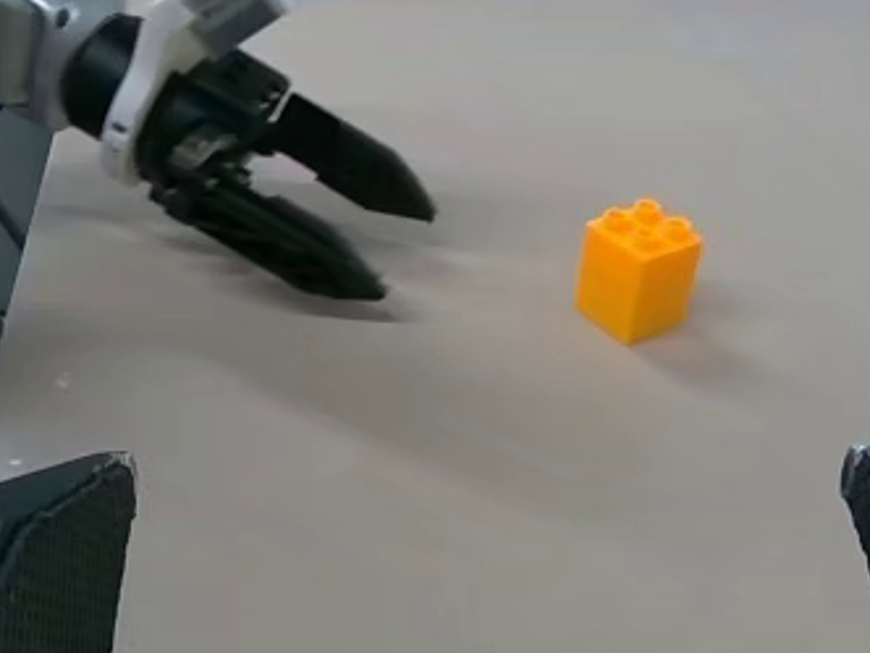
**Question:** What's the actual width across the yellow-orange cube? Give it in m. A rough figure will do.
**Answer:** 0.04 m

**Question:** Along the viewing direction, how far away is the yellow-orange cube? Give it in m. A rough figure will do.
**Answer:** 0.36 m

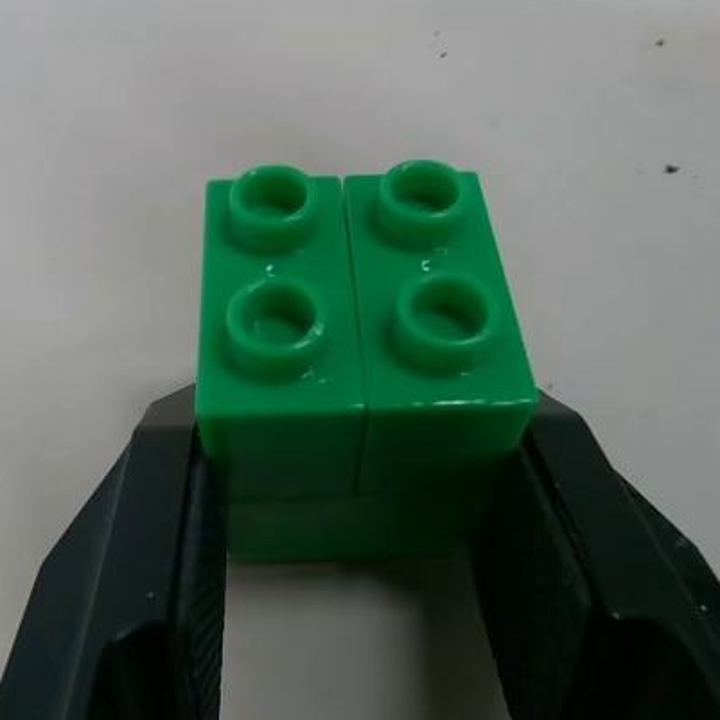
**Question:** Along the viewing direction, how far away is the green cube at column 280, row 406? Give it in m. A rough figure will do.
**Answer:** 0.07 m

